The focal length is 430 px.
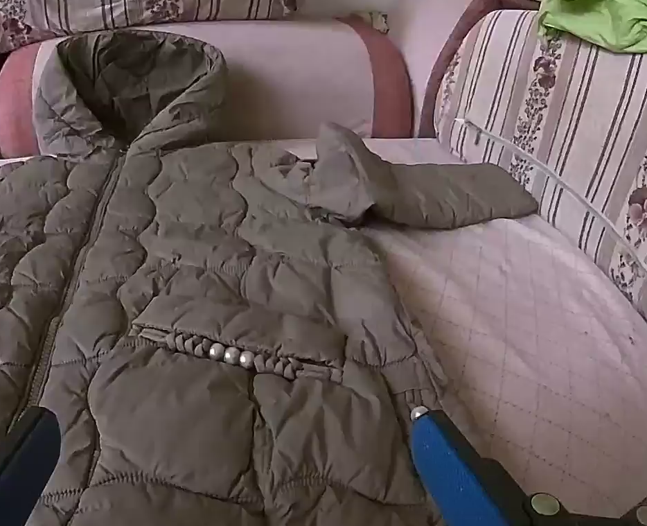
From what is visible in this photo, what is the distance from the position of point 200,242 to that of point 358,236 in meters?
0.144

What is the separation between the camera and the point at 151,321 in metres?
0.269

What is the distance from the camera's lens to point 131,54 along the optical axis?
56.8 cm

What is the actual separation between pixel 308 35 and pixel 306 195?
0.480 m

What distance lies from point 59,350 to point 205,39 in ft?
2.143

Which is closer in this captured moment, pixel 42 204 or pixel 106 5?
pixel 42 204

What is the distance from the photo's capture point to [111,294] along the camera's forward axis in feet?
0.980

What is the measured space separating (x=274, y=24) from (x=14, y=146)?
1.831 ft

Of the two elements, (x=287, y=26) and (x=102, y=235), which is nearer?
(x=102, y=235)

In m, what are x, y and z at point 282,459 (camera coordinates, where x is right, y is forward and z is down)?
(-0.018, 0.199, 0.099)

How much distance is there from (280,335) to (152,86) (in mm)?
529

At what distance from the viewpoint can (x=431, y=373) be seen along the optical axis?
0.274 metres

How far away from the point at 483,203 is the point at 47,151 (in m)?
0.651

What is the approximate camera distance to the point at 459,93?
0.770 m

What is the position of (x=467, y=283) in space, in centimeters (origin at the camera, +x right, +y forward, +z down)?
(15.5, 43.7, 2.0)

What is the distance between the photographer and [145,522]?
152 mm

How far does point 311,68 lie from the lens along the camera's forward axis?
0.747m

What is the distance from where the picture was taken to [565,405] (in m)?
0.307

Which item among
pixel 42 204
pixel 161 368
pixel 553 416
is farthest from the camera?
pixel 42 204

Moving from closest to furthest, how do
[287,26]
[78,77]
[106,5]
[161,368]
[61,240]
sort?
[161,368] → [61,240] → [78,77] → [106,5] → [287,26]

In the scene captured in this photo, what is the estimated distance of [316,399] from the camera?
0.233 m

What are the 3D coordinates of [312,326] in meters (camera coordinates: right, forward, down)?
(-0.008, 0.293, 0.043)
